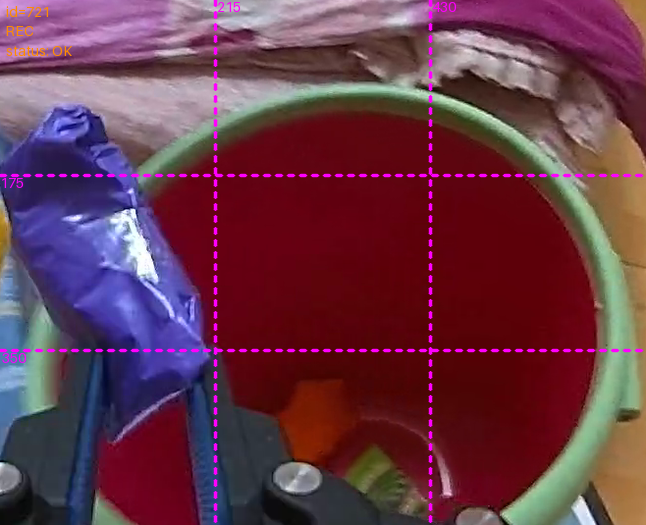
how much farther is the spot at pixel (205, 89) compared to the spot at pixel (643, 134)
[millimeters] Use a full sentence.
Along the viewing axis, the spot at pixel (205, 89) lies beyond the spot at pixel (643, 134) by 107 millimeters.

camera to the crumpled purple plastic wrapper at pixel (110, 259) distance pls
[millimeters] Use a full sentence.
The camera is separated from the crumpled purple plastic wrapper at pixel (110, 259) by 118 millimeters.

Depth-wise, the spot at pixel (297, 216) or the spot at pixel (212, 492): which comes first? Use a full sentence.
Weighing the spot at pixel (297, 216) against the spot at pixel (212, 492) for camera distance, the nearer is the spot at pixel (212, 492).

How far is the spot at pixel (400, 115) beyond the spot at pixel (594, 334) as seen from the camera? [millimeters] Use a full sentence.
Subtracting the depth of the spot at pixel (594, 334) from that of the spot at pixel (400, 115) gives 80 millimeters.

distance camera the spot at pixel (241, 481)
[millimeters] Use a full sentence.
The spot at pixel (241, 481) is at a depth of 84 millimeters.

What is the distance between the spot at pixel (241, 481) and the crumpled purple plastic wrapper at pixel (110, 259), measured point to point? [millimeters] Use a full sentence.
Taking depth into account, the spot at pixel (241, 481) and the crumpled purple plastic wrapper at pixel (110, 259) are 57 millimeters apart.

